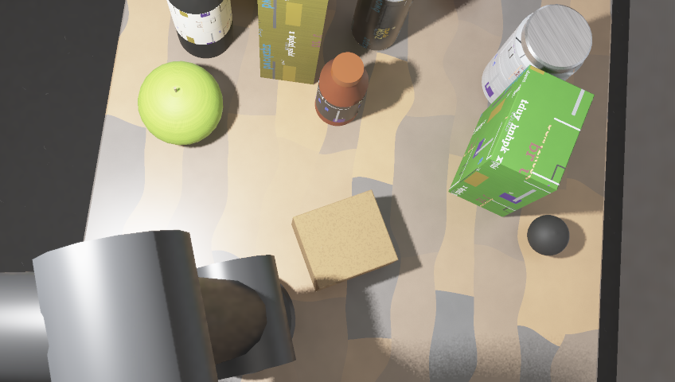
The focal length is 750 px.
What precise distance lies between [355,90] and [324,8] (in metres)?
0.11

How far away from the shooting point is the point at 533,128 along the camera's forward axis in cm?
66.2

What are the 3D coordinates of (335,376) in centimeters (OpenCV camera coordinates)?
(-0.2, 18.8, 76.2)

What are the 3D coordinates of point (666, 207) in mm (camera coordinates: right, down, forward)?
(599, 30, 1369)

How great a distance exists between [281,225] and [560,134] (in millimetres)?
296

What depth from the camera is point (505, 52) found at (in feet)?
2.45

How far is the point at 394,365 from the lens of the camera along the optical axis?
2.524 feet

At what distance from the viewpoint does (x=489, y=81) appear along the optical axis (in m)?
0.80

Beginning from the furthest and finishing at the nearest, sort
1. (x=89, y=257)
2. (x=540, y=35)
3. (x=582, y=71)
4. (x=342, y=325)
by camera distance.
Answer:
(x=582, y=71), (x=342, y=325), (x=540, y=35), (x=89, y=257)

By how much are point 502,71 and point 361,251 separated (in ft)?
0.76

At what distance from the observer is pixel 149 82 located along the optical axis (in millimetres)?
732

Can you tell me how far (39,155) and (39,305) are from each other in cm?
118.9

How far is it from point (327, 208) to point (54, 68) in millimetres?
973

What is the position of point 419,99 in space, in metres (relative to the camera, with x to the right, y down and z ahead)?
(0.090, -0.101, 0.825)

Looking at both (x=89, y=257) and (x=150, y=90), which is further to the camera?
(x=150, y=90)

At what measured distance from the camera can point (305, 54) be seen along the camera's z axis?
731 millimetres

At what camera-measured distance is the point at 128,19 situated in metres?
0.81

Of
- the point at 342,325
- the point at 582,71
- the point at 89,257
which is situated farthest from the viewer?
the point at 582,71

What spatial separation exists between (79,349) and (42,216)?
118.8cm

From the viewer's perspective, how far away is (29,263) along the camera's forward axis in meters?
1.42

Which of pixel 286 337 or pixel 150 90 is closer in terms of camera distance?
pixel 286 337

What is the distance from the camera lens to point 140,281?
0.35 meters

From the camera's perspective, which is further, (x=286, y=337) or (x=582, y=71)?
(x=582, y=71)
